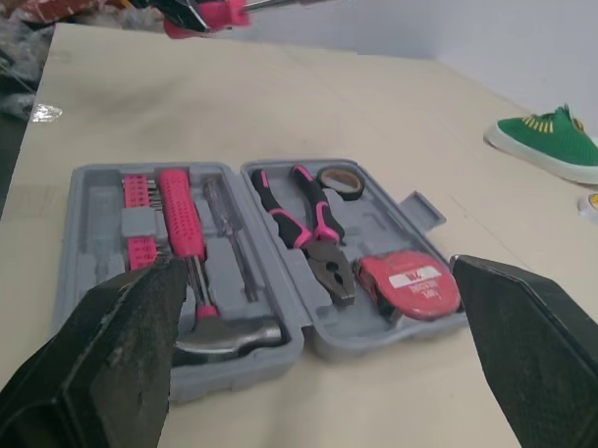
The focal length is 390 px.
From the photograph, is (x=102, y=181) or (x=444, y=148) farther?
(x=444, y=148)

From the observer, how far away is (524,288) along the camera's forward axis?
7.1cm

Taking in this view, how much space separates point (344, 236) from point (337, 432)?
14.0 cm

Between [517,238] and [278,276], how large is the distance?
0.26 meters

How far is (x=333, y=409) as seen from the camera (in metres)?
0.20

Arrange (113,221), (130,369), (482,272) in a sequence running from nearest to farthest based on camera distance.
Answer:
(130,369), (482,272), (113,221)

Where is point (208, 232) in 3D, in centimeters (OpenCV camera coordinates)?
(-6.4, 0.6, 27.2)

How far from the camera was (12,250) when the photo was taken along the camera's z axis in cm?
23.7

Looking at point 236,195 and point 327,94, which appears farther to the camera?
point 327,94

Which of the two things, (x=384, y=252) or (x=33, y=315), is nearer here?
(x=33, y=315)

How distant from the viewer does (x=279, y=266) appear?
248 millimetres

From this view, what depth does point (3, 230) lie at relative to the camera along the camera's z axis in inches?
9.78

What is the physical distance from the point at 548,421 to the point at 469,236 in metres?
0.31

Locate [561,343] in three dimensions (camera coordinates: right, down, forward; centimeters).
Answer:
(4.2, 1.9, 6.1)

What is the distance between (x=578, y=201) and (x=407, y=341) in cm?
36.0

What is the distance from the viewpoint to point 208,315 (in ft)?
0.69

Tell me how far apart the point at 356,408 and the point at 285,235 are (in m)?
0.12

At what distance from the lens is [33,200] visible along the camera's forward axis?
0.911ft

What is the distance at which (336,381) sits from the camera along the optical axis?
0.688 feet

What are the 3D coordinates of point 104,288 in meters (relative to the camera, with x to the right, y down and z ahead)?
(-0.036, 0.012, 0.071)

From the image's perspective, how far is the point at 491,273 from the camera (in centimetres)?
8.1

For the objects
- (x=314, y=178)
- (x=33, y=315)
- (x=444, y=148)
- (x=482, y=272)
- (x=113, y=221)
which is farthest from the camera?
(x=444, y=148)

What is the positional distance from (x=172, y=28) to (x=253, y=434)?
30.4 cm
